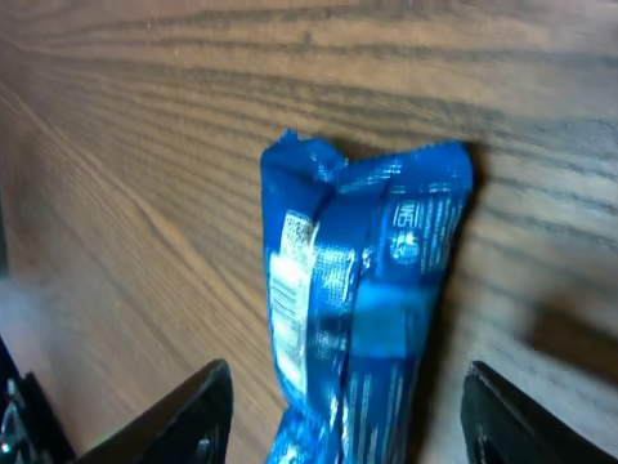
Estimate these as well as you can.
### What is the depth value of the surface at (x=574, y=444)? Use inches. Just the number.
2.2

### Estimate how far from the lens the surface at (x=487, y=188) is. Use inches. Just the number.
3.9

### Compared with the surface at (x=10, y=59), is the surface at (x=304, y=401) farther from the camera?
No

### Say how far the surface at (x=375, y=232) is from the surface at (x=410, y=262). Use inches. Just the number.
0.4

